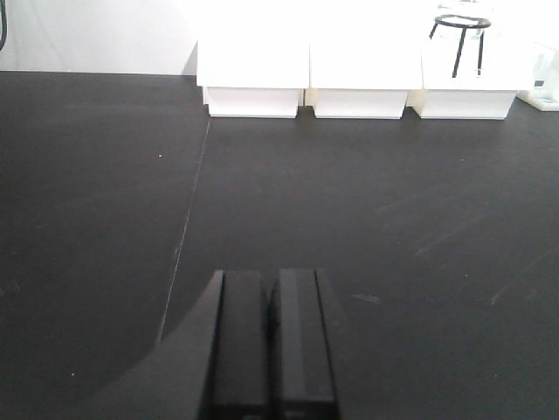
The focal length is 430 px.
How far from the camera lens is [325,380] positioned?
74 millimetres

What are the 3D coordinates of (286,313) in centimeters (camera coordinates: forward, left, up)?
(9.2, -0.4, -2.6)

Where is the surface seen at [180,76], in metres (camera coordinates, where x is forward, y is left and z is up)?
(0.800, 0.163, 0.210)

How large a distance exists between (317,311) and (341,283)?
10.27 inches

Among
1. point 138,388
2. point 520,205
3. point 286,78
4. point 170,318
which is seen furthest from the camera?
point 286,78

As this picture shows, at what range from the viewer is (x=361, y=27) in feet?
2.034

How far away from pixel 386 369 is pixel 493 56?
59.2cm

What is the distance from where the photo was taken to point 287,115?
25.29 inches

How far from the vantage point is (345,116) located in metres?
0.646

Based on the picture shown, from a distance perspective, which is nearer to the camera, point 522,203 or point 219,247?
point 219,247

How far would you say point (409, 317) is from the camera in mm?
316

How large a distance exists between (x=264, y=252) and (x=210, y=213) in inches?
3.10

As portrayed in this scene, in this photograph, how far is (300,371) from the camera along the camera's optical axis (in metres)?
0.076

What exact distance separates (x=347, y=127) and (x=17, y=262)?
0.440 metres

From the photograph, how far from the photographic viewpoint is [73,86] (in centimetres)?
73.1

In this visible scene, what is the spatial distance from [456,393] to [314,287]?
0.717ft

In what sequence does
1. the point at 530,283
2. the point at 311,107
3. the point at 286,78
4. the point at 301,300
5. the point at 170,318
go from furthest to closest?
1. the point at 311,107
2. the point at 286,78
3. the point at 530,283
4. the point at 170,318
5. the point at 301,300

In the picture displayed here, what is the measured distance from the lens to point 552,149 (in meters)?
0.570

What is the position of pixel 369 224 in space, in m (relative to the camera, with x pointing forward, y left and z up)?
(0.415, -0.098, -0.033)

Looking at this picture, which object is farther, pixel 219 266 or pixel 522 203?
pixel 522 203

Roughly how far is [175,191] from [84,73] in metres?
0.461

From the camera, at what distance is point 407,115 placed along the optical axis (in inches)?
26.21
